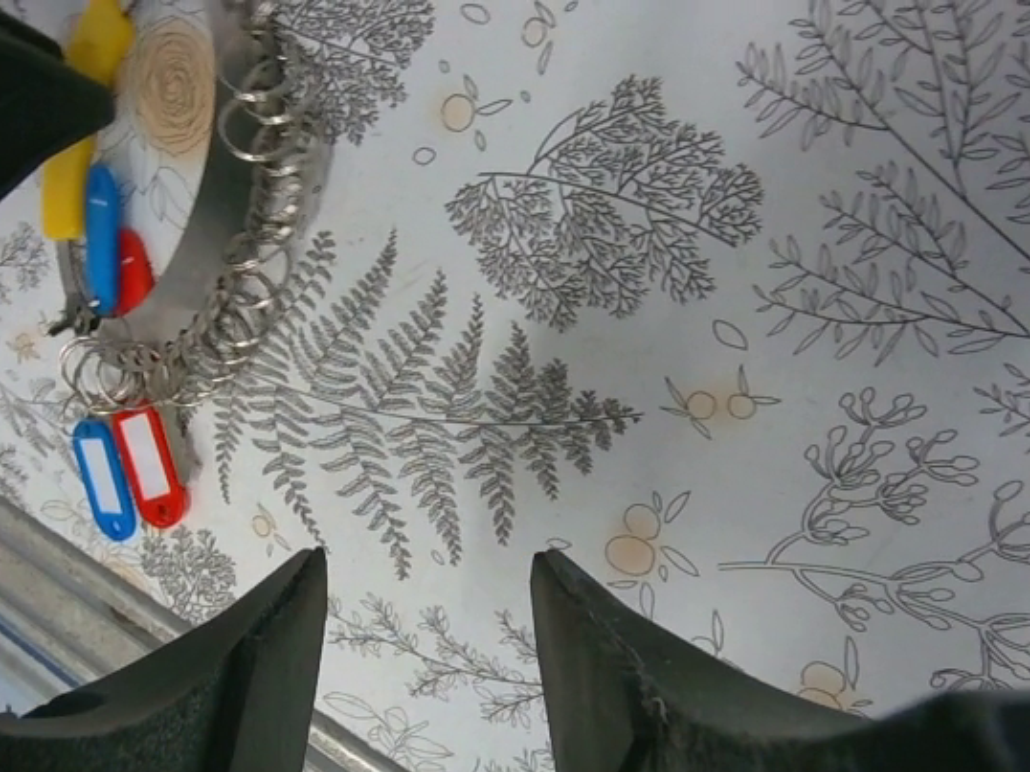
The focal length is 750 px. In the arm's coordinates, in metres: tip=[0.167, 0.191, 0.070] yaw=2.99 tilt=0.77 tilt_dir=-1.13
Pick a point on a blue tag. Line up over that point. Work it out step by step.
Blue tag: pixel (96, 454)
Spot straight below the gripper: (545, 484)
Gap right in the image ~ -0.165 m
Gap up in the image ~ -0.008 m (as if seen from straight overhead; perspective puts the point's pixel above the landing spot)
Image right, in the arm's axes = (cos(yaw), sin(yaw)) = (cos(2.99), sin(2.99)) = (-0.989, 0.151)
Image up, in the arm's axes = (-sin(yaw), cos(yaw)) = (-0.151, -0.989)
Move = gap right * image right + gap up * image up = -0.165 * (-0.989, 0.151) + (-0.008) * (-0.151, -0.989) = (0.164, -0.017) m
New position = tip + move = (0.167, 0.191) + (0.164, -0.017) = (0.331, 0.174) m
Length of the move = sqrt(0.164**2 + (-0.017)**2) = 0.165 m
Lined up already (within 0.02 m)? 0.165 >= 0.02, so no
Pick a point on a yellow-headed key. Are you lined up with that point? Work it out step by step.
Yellow-headed key: pixel (102, 39)
Spot straight below the gripper: (545, 484)
Gap right in the image ~ -0.145 m
Gap up in the image ~ 0.126 m
Image right, in the arm's axes = (cos(yaw), sin(yaw)) = (cos(2.99), sin(2.99)) = (-0.989, 0.151)
Image up, in the arm's axes = (-sin(yaw), cos(yaw)) = (-0.151, -0.989)
Move = gap right * image right + gap up * image up = -0.145 * (-0.989, 0.151) + 0.126 * (-0.151, -0.989) = (0.124, -0.147) m
New position = tip + move = (0.167, 0.191) + (0.124, -0.147) = (0.291, 0.044) m
Length of the move = sqrt(0.124**2 + (-0.147)**2) = 0.192 m
Lined up (within 0.02 m)? 0.192 >= 0.02, so no
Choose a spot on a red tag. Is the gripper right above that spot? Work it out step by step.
Red tag: pixel (161, 497)
Spot straight below the gripper: (545, 484)
Gap right in the image ~ -0.138 m
Gap up in the image ~ -0.021 m
Image right, in the arm's axes = (cos(yaw), sin(yaw)) = (cos(2.99), sin(2.99)) = (-0.989, 0.151)
Image up, in the arm's axes = (-sin(yaw), cos(yaw)) = (-0.151, -0.989)
Move = gap right * image right + gap up * image up = -0.138 * (-0.989, 0.151) + (-0.021) * (-0.151, -0.989) = (0.140, 0.000) m
New position = tip + move = (0.167, 0.191) + (0.140, 0.000) = (0.307, 0.191) m
Length of the move = sqrt(0.140**2 + 0.000**2) = 0.140 m
Lined up (within 0.02 m)? 0.140 >= 0.02, so no
